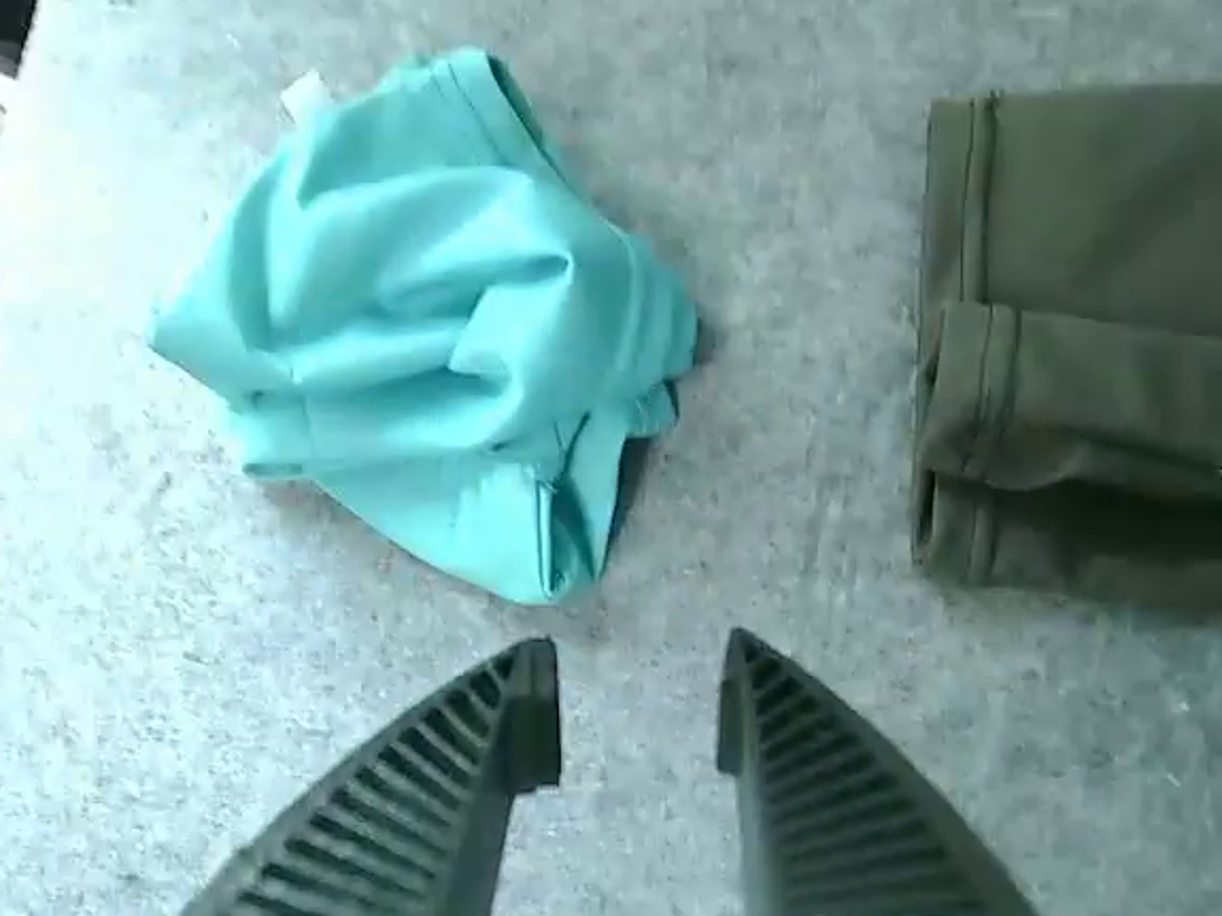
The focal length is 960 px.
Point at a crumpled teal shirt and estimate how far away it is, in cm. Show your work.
Location: (423, 317)
Edges: (251, 184), (629, 441)
Size in the image = √((629 − 251)² + (441 − 184)²) = 457 px
Real size ≈ 13.4 cm
Distance from the camera = focal length × real size ÷ size in the image = 960 × 13.4 ÷ 457 = 28.1 cm
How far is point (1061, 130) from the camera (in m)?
0.29
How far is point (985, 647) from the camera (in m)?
0.28
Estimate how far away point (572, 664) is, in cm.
31.3
